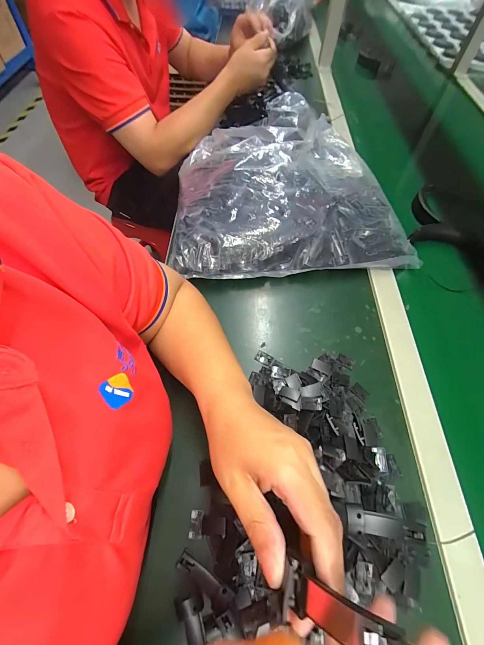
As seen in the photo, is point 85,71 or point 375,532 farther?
point 85,71

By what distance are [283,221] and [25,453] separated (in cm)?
41.0

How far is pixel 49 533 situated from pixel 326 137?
831 millimetres

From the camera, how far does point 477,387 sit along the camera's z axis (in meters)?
0.52

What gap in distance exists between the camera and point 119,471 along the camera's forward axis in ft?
0.70

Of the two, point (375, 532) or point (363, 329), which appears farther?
point (363, 329)

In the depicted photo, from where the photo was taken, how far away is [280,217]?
44.6 centimetres

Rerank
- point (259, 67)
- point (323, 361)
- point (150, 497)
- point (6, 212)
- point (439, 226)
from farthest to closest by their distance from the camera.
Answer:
point (259, 67) > point (439, 226) > point (323, 361) > point (150, 497) > point (6, 212)

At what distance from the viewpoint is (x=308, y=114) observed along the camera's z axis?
699mm

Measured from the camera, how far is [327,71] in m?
1.00

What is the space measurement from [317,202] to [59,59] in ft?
1.86

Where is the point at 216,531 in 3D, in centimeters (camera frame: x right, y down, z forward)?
(-2.6, 21.8, 30.4)

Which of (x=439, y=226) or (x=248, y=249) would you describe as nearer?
(x=248, y=249)

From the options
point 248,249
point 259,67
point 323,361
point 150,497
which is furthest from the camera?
point 259,67

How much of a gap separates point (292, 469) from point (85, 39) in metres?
0.75

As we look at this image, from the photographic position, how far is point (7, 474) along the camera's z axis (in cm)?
17.2

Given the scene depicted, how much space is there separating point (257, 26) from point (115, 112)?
38.4 centimetres

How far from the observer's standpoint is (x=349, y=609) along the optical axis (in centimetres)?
13.3

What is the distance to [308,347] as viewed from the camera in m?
0.42

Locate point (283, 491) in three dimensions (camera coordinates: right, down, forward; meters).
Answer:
(0.024, 0.099, 0.171)

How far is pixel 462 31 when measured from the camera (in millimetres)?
1235

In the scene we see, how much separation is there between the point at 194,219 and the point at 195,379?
0.29 meters

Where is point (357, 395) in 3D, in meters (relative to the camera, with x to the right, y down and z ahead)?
(0.152, 0.096, 0.385)
